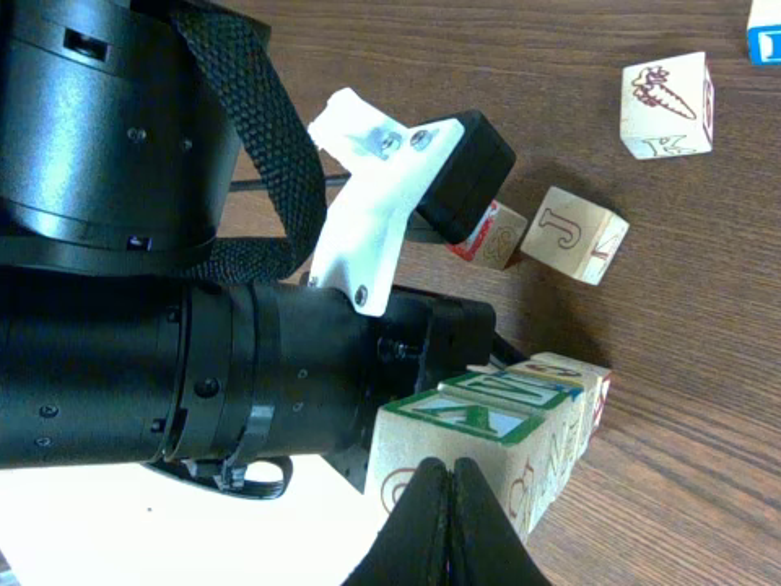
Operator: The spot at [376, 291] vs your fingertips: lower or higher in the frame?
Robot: higher
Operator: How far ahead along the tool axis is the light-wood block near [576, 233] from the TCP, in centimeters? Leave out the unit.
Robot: 13.4
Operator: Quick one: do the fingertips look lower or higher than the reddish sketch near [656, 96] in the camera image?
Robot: lower
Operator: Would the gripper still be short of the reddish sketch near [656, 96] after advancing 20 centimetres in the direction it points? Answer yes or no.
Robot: no
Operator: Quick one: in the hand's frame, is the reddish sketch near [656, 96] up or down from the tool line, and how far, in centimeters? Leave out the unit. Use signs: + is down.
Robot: -5.5
